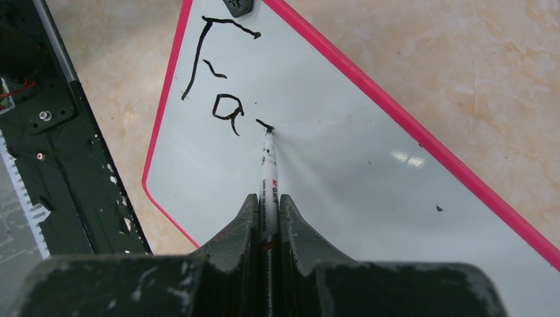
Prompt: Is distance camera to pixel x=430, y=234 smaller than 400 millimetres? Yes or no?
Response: yes

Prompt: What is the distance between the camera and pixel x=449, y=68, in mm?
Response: roughly 362 millimetres

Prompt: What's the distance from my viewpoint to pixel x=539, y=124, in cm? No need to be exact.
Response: roughly 35 centimetres

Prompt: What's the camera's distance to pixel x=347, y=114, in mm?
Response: roughly 149 millimetres

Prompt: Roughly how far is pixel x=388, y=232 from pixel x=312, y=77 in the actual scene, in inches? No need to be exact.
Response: roughly 4 inches

